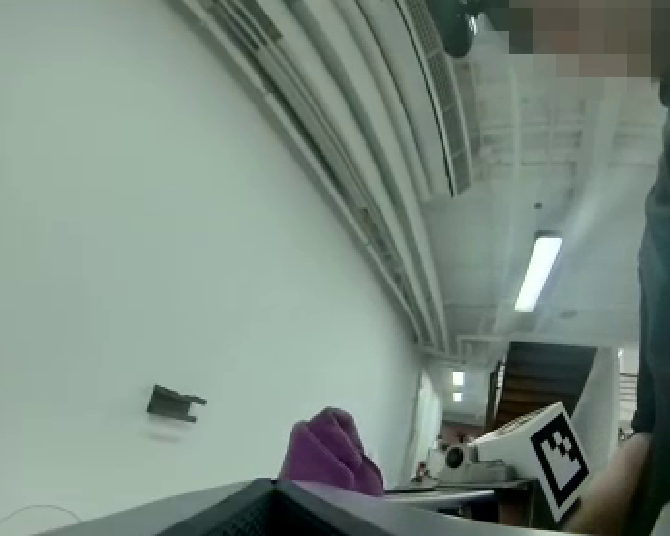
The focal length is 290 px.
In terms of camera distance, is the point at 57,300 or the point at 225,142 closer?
the point at 57,300

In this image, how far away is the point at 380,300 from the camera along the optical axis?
2.79 m

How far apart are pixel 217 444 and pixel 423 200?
1.84 metres

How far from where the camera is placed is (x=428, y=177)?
188.9cm

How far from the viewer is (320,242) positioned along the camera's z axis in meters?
1.84

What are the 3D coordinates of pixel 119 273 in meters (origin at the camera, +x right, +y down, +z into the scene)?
(-0.626, -0.011, 0.723)

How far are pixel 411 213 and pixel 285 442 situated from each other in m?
1.60

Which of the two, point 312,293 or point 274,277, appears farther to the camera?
point 312,293

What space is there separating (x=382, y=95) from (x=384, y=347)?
2164 mm

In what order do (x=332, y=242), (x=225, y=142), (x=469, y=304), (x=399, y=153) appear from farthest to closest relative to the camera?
1. (x=469, y=304)
2. (x=332, y=242)
3. (x=399, y=153)
4. (x=225, y=142)

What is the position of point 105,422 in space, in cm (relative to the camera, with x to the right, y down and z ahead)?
(-64.9, 42.2, 59.0)

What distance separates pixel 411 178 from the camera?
1.84m

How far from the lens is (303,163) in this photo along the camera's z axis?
173.3 centimetres

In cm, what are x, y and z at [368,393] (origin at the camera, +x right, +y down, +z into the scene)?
(33.0, 108.8, 244.4)

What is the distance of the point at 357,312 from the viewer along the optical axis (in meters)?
2.29

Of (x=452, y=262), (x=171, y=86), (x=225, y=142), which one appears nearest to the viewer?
(x=171, y=86)

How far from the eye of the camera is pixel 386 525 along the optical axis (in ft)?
0.21

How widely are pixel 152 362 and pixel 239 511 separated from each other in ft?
3.00

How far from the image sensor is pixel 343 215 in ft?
7.05

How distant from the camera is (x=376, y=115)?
1441 mm

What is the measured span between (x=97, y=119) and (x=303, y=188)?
113.6 cm

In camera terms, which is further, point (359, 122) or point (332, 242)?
point (332, 242)

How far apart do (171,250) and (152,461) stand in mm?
729
